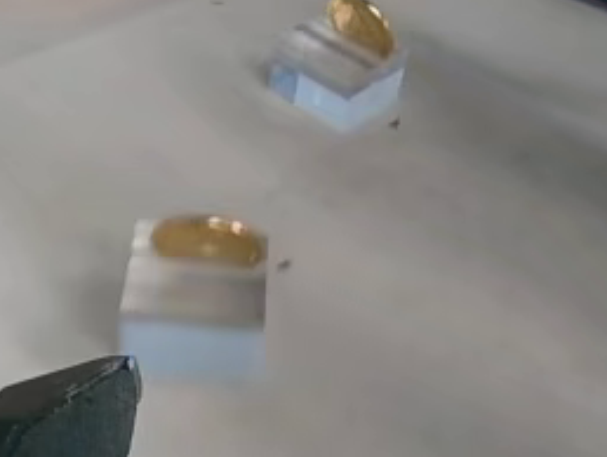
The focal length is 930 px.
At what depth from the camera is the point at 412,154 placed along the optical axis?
10.64 inches

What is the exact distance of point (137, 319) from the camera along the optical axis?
18.9 centimetres

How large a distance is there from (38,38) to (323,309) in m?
0.130

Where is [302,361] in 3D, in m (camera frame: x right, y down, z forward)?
(0.000, 0.029, 0.203)

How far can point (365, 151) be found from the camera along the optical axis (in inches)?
10.55

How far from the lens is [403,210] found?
250 millimetres

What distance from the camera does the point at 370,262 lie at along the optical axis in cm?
23.2

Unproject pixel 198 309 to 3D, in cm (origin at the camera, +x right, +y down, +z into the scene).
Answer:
(-2.1, 1.7, 19.2)

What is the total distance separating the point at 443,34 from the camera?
32.9 cm

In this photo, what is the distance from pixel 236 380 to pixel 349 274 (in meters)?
0.045

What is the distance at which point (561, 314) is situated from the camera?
227 millimetres

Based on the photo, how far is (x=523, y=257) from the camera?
24.3cm

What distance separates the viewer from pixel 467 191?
0.857 feet

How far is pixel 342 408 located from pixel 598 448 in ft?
0.185

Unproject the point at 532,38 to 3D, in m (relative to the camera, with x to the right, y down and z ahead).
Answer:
(0.082, -0.067, 0.337)

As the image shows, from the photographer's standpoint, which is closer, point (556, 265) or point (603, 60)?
point (556, 265)

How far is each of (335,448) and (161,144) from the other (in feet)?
0.347

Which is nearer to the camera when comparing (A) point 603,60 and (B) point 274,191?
(B) point 274,191

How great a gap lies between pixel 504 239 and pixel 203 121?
0.294ft

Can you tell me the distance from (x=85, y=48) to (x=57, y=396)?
8.57 inches
